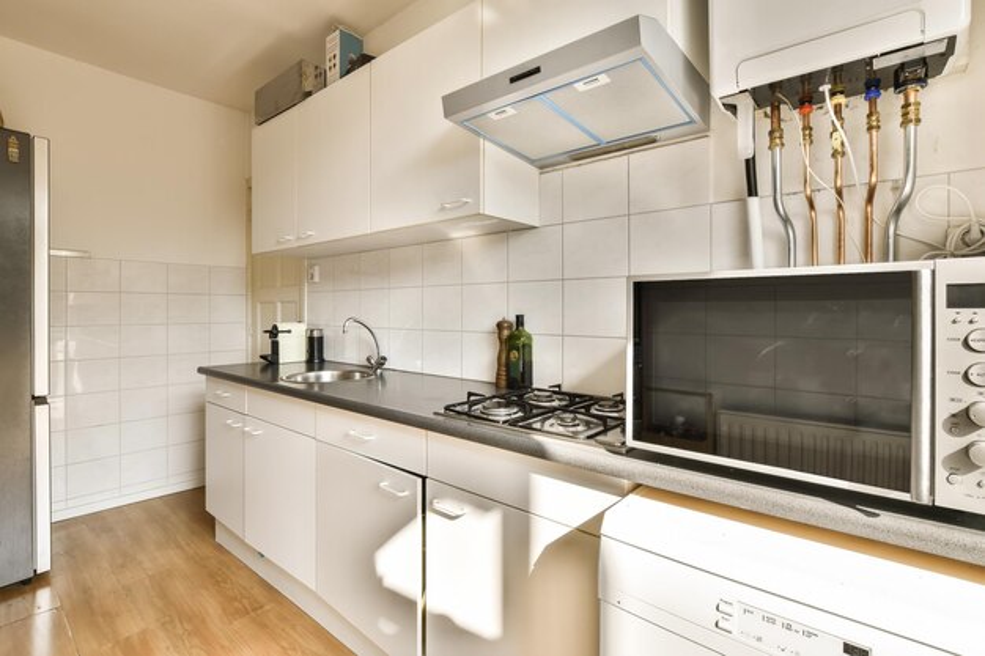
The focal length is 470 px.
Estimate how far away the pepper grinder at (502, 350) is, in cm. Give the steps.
Edge pixels: (504, 318), (504, 389)
Actual size ≈ 25.9 cm
Size in the image = 389 − 318 = 71 px
Depth = focal length × actual size ÷ size in the image = 470 × 25.9 ÷ 71 = 171.5 cm
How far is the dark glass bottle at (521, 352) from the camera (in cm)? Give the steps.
Edge pixels: (520, 313), (519, 389)
Actual size ≈ 26.8 cm
Size in the image = √((520 − 519)² + (389 − 313)²) = 76 px
Depth = focal length × actual size ÷ size in the image = 470 × 26.8 ÷ 76 = 165.7 cm
